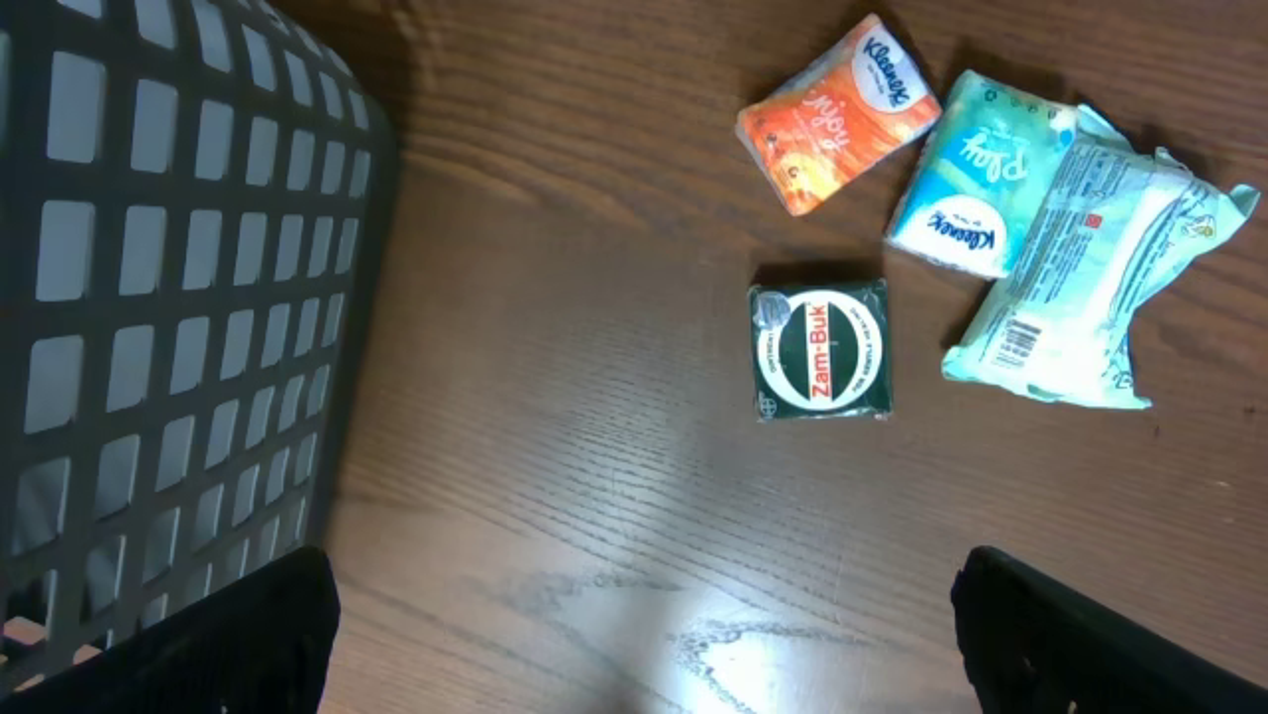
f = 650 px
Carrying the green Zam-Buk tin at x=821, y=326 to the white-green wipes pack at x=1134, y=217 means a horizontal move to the right in the frame.
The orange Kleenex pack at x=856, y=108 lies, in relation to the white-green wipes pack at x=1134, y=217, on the left side of it in the image.
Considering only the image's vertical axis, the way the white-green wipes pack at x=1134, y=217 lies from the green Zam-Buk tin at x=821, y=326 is up.
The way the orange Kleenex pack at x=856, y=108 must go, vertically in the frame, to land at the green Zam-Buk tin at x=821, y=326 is down.
